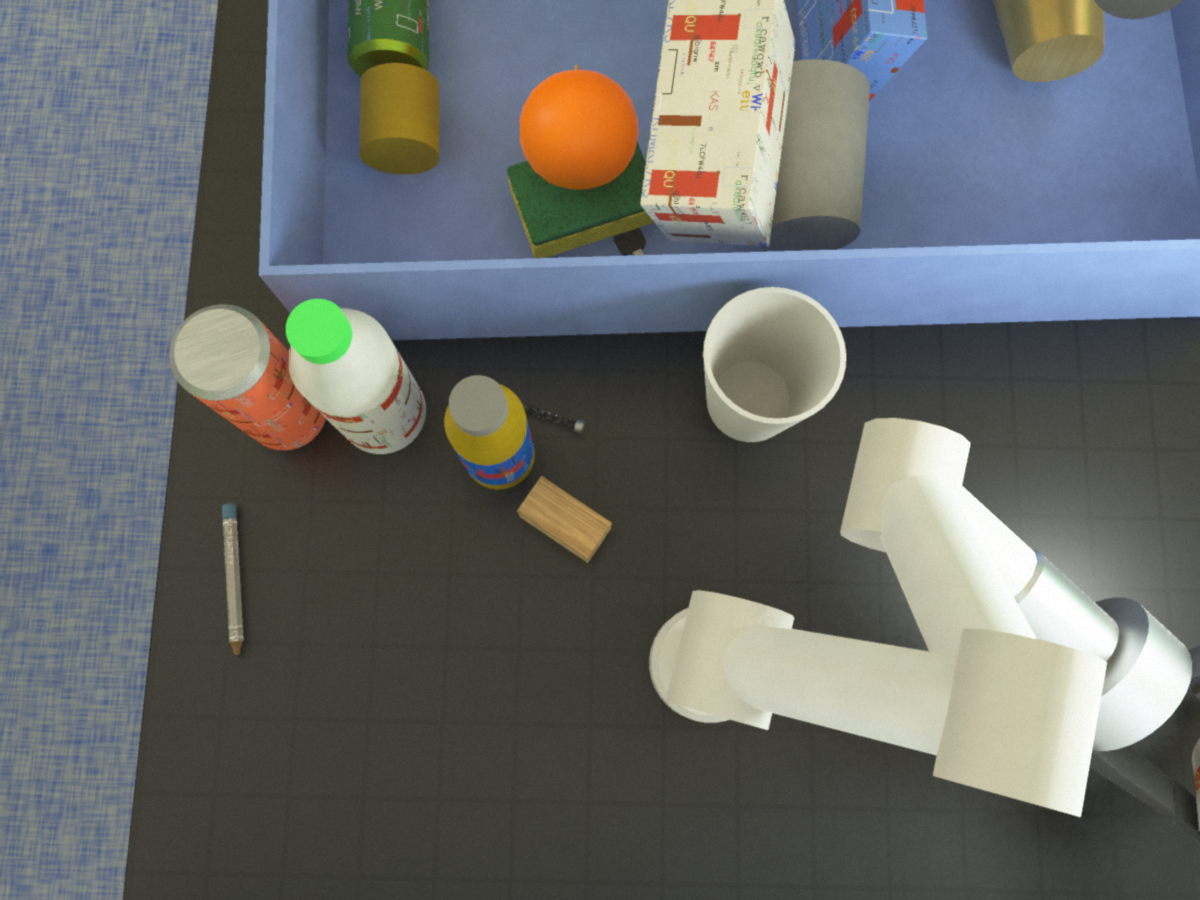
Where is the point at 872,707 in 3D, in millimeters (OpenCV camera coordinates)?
(111, 105, 440)

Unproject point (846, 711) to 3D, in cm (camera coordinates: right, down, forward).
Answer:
(10.3, 10.9, 45.3)

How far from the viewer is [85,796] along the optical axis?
1440 mm

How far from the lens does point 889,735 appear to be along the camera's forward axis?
0.439m

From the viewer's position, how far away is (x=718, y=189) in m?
0.583

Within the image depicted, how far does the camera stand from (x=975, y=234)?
72.4 centimetres

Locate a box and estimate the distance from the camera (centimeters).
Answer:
[719, 120], 58.7 centimeters

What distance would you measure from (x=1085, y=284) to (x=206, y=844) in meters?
0.622

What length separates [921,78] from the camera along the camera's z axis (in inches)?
29.46

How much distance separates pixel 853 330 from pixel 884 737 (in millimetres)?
337

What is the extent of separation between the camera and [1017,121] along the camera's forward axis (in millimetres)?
742

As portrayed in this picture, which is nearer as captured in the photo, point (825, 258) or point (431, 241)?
point (825, 258)

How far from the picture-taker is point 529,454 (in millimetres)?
659

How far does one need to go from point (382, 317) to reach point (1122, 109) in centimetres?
52.2

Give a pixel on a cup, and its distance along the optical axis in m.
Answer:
(821, 158), 0.647 m

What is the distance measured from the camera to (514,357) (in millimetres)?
708

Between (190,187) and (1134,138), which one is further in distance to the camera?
(190,187)

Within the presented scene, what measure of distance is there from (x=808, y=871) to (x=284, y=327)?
1.552 feet

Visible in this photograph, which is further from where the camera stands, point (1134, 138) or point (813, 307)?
point (1134, 138)
